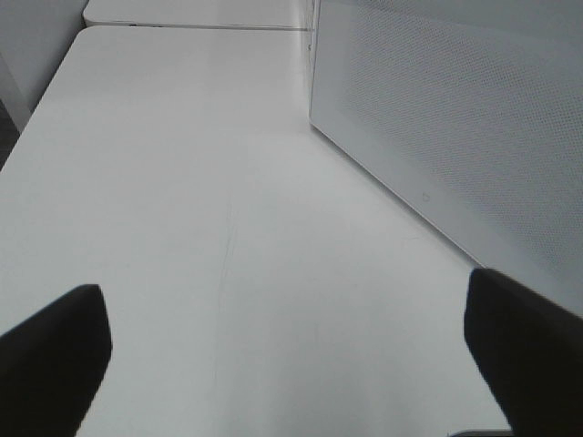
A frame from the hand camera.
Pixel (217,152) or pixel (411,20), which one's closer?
Pixel (411,20) is in front.

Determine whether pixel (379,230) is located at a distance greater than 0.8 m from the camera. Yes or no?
No

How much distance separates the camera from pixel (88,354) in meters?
Looks like 0.109 m.

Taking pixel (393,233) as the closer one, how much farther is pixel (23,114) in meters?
0.118 m more distance.

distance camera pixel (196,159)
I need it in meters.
Estimated at 0.515 m.

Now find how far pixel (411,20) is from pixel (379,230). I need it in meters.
~0.200 m

